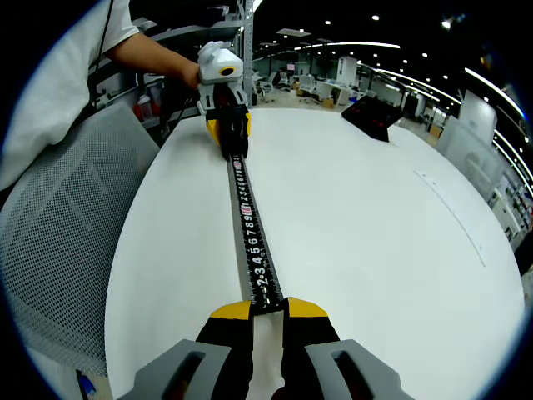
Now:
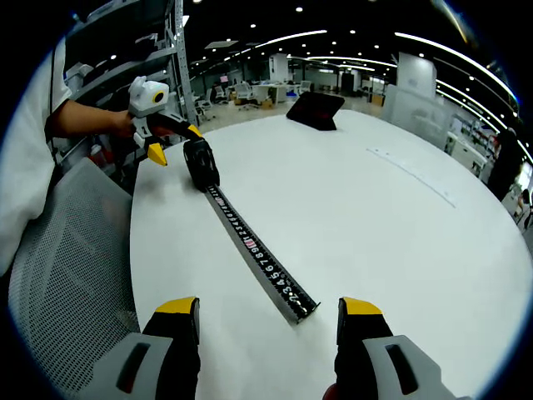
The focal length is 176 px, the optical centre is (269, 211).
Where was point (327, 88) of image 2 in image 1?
[390, 104]
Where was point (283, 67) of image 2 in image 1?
[351, 71]
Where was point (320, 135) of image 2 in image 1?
[370, 142]
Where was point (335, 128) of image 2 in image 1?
[387, 140]
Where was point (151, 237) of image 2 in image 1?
[158, 189]
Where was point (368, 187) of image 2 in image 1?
[405, 211]
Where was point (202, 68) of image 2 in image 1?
[271, 52]
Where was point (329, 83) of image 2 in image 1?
[393, 101]
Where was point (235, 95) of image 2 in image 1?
[298, 85]
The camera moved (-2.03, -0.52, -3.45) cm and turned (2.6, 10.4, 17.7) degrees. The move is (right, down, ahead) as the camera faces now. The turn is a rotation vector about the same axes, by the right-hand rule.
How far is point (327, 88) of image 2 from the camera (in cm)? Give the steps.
In image 1: (390, 104)
Lens distortion: too large to triangulate
Estimated depth ≈ 454.7 cm
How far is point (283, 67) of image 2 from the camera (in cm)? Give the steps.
In image 1: (351, 71)
Lens distortion: too large to triangulate
Estimated depth ≈ 417.0 cm
